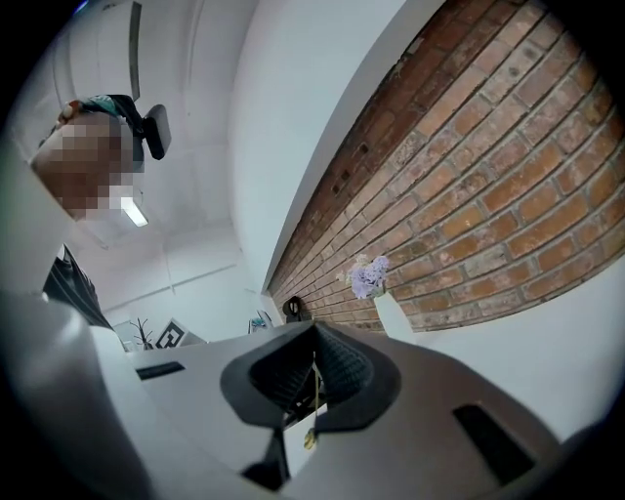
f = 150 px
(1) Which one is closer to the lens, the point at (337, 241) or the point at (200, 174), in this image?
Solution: The point at (337, 241).
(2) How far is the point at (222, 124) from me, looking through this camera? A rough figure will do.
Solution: 4 ft.
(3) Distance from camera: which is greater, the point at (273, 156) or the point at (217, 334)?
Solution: The point at (217, 334).
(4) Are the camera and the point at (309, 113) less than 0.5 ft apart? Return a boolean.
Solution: False
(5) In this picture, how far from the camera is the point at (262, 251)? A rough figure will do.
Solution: 4 ft.
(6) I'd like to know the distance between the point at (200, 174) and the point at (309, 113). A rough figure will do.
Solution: 7 ft.
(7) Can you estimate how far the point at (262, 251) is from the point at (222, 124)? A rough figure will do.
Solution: 5 ft.
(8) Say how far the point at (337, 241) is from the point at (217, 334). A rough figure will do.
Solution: 8 ft.
